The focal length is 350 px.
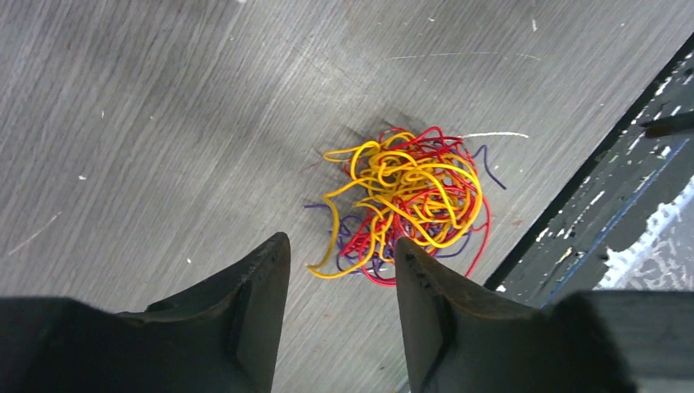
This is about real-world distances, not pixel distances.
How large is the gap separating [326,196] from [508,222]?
152mm

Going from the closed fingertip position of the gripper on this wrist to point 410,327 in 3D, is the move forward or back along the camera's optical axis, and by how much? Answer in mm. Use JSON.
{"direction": "back", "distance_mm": 39}

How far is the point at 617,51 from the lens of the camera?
0.804 ft

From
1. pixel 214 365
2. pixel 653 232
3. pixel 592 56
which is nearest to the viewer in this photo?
pixel 214 365

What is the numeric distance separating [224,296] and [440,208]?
155mm

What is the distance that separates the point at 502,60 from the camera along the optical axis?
0.737 feet

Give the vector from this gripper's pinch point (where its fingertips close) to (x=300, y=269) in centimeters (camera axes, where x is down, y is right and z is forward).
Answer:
(3.1, -2.9, 9.5)

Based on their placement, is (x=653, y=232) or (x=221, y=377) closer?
(x=221, y=377)

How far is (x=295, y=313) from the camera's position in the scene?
0.846 ft

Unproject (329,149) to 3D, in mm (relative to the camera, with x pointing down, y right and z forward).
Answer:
(-30, -11, 216)

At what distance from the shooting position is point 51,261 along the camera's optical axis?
0.197 metres

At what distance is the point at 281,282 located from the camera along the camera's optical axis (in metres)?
0.127

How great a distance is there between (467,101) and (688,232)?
29.9 cm

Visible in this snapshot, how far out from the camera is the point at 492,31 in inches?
8.47

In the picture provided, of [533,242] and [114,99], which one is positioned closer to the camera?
[114,99]

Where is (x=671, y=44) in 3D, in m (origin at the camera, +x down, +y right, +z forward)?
(-0.112, 0.237, 0.256)

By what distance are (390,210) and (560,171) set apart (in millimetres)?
154

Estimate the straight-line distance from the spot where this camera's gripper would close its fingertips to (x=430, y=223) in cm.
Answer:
8.8

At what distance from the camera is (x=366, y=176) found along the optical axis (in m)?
0.217

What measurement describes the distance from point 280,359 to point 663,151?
35.8 cm

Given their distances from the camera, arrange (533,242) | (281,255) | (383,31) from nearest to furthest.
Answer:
(281,255) → (383,31) → (533,242)

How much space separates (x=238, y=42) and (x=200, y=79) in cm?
2.7

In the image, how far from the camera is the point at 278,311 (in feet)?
0.404

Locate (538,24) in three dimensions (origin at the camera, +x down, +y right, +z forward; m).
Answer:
(-0.110, 0.121, 0.221)

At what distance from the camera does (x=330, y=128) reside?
0.692 ft

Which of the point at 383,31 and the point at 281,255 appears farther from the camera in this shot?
the point at 383,31

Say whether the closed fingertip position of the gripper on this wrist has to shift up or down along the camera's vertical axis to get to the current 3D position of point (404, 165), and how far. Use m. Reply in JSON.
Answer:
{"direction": "up", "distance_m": 0.036}
